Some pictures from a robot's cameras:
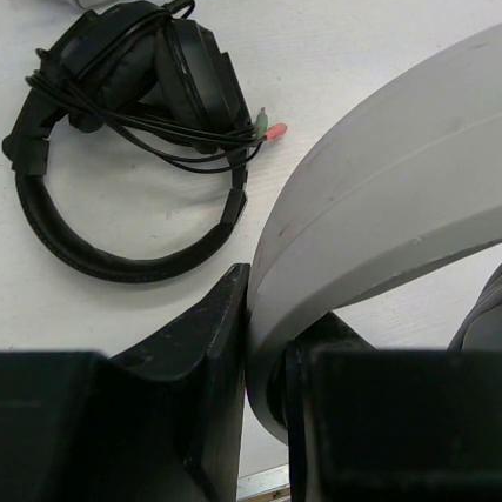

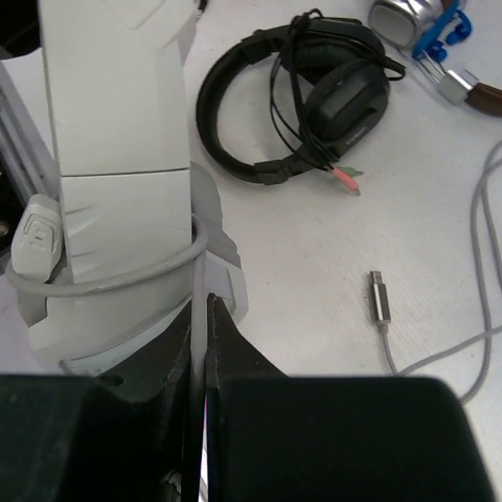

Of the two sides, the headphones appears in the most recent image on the right.
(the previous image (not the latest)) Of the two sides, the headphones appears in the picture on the left.
